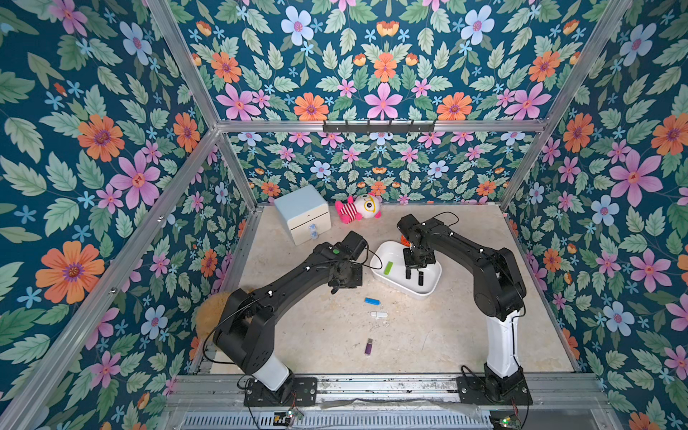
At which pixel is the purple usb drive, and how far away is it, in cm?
(368, 349), 82.8 cm
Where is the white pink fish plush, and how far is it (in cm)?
(360, 207), 111.9 cm
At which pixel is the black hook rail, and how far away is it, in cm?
(368, 128), 94.1 cm
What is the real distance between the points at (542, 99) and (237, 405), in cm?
134.8
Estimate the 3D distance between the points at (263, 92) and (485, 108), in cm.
76.2
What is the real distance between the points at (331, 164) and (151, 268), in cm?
69.8
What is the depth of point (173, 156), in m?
0.778
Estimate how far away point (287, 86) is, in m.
0.859
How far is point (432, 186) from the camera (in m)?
1.202
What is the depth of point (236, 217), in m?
1.144
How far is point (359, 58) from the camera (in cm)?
79.2
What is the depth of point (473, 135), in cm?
100.2
